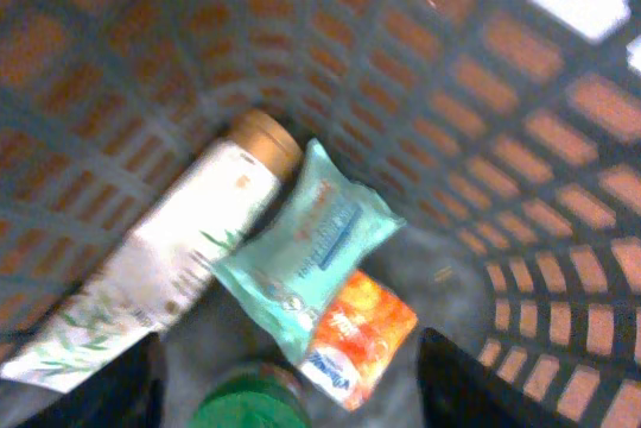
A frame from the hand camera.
which is closer to the gripper's fingertips, the orange packet at (368, 321) or the pale green packet at (284, 275)? give the object's name. -> The pale green packet.
Please say whether the orange packet at (368, 321) appears left or right of the green round lid at (252, 403) in the photo. -> Right.
vertically in the picture, does the green round lid at (252, 403) go down or up to reach the orange packet at (368, 321)? -> Up.
